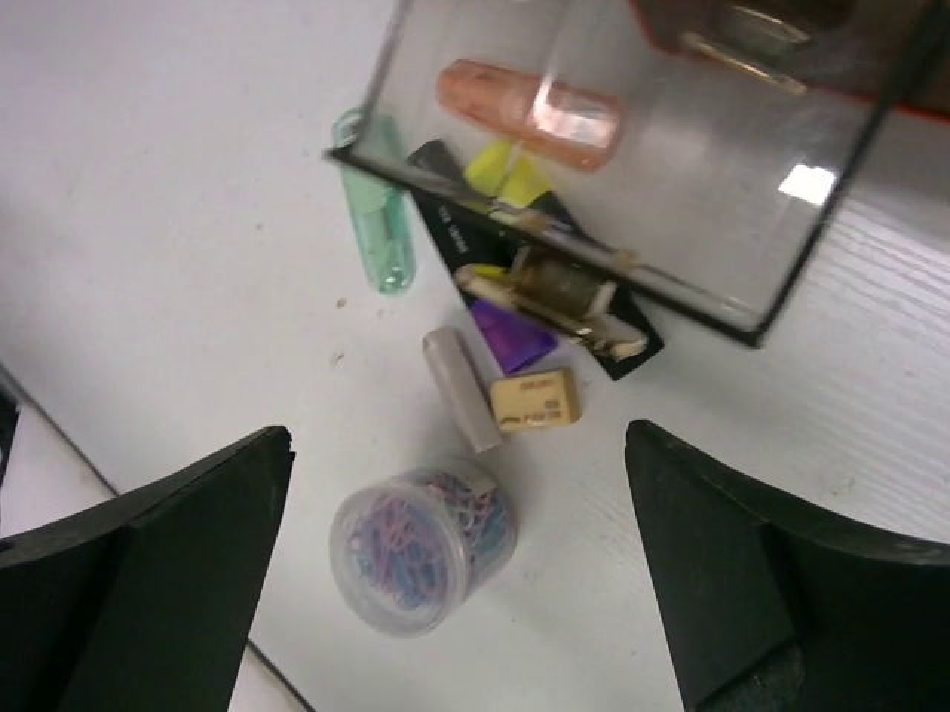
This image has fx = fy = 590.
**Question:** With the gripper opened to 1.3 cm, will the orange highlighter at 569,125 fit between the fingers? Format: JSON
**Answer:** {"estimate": false}

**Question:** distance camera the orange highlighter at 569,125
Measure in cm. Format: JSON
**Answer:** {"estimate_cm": 21.6}

